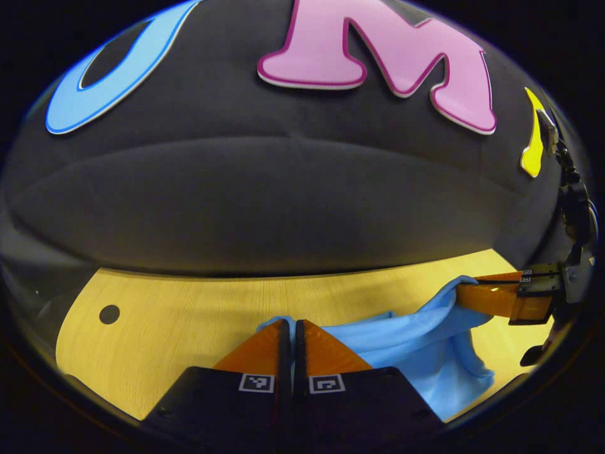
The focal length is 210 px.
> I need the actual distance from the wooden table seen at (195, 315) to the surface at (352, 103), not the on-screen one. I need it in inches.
14.6
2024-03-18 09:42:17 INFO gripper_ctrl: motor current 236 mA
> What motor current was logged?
The logged motor current was 236 mA.
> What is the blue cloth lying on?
A yellowish wood-look tabletop.
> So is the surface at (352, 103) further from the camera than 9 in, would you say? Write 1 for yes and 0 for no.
0
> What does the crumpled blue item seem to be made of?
Soft fabric.
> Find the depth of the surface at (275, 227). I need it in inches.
9.7
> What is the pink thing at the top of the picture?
It is a large pink letter, which looks like an M.
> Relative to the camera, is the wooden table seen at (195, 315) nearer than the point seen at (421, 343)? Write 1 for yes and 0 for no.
0
